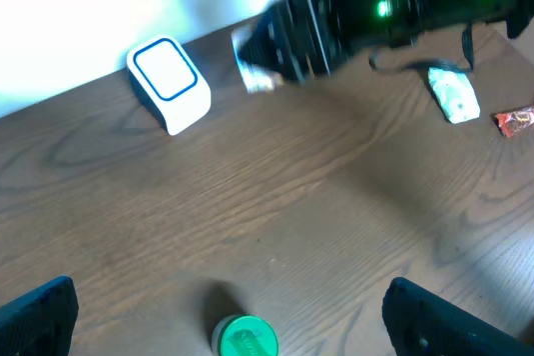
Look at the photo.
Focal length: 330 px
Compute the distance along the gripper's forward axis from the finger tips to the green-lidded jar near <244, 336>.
17.4 centimeters in the pointing direction.
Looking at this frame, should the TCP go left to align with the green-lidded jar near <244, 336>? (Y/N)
N
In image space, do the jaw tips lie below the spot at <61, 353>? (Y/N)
N.
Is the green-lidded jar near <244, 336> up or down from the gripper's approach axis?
You'd move down.
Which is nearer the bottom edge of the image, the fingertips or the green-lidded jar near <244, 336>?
The green-lidded jar near <244, 336> is nearer the bottom of the image than the fingertips.
